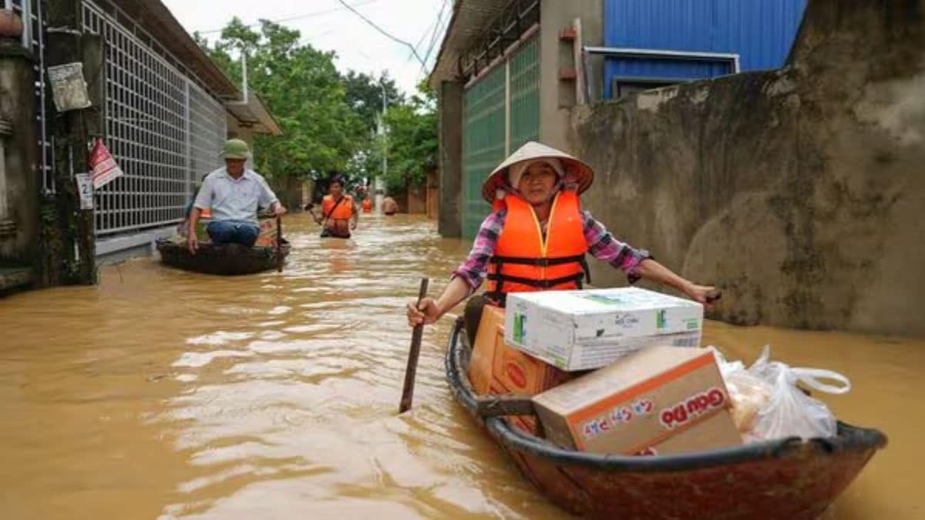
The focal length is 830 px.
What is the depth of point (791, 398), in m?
2.582
